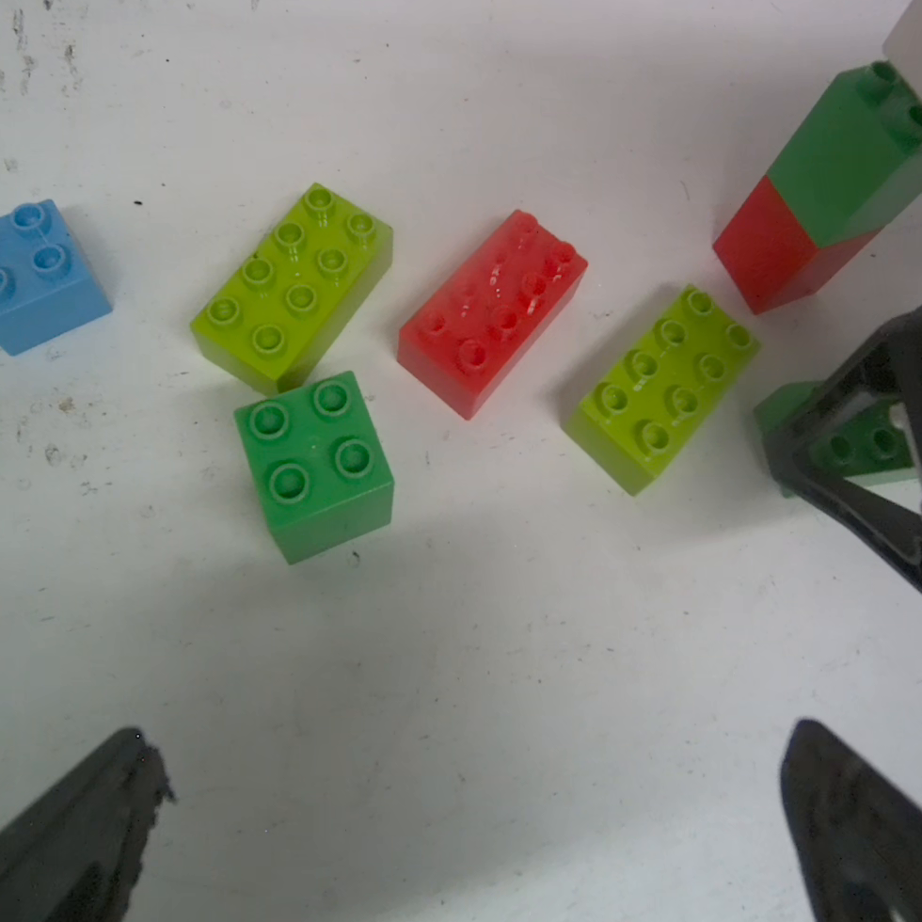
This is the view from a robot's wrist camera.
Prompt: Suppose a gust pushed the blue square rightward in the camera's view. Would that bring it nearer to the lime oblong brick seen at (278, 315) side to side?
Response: yes

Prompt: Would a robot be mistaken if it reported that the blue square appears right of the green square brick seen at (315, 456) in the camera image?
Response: yes

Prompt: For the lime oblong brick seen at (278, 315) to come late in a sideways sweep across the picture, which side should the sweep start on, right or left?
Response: right

